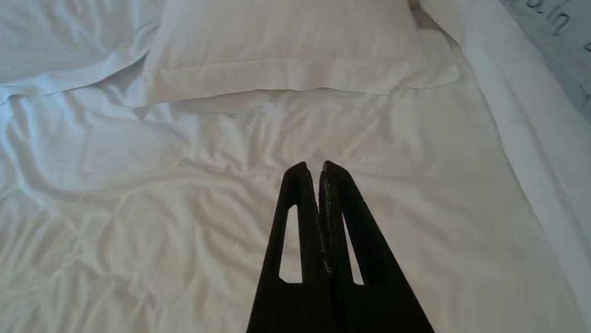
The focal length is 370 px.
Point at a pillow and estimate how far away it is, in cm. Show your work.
Position in the image: (253, 35)
Edges: (153, 44), (429, 30)
Size in the image = sqrt((429 - 153)**2 + (44 - 30)**2) = 276 px
Actual size ~ 42.0 cm
Depth = focal length * actual size / size in the image = 370 * 42.0 / 276 = 56.3 cm
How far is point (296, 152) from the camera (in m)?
0.525
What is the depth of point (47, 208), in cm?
54.7
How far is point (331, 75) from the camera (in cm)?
55.4
